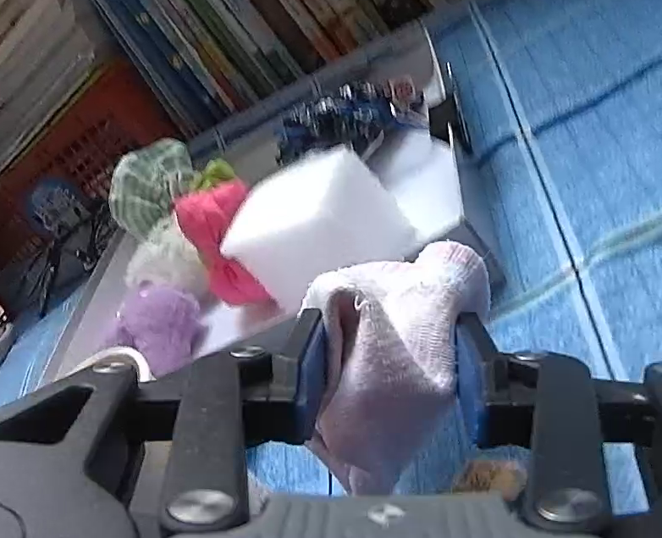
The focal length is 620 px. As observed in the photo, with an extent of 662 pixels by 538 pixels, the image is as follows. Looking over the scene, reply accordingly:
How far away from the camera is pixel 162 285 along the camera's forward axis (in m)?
0.371

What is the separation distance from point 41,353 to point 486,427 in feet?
1.654

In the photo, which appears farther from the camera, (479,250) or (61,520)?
(479,250)

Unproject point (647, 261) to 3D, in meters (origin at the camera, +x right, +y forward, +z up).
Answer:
(0.107, 0.196, 0.000)

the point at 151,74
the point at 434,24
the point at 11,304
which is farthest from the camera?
the point at 11,304

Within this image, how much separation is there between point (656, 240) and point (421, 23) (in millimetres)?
388

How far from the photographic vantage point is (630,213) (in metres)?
0.214

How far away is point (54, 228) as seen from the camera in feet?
2.290

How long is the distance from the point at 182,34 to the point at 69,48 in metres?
0.114

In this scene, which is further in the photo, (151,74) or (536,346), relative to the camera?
(151,74)

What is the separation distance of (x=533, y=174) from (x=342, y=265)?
9.6 cm

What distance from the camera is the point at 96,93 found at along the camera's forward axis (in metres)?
0.578

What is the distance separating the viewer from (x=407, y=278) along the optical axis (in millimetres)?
141

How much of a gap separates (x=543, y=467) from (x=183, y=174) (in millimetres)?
396

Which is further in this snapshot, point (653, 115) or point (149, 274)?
point (149, 274)

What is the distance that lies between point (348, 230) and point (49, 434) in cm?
19.1

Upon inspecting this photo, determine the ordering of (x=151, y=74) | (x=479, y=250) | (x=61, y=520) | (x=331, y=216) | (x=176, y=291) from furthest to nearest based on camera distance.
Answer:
(x=151, y=74) → (x=176, y=291) → (x=331, y=216) → (x=479, y=250) → (x=61, y=520)

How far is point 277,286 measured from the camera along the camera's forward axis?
11.23 inches

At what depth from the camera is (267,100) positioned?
0.569 meters

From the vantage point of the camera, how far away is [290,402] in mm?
93

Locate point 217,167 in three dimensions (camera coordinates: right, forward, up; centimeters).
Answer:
(-6.3, 34.3, 5.5)

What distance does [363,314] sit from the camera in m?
0.134

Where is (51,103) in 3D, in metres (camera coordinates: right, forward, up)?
(-0.284, 0.575, 0.155)
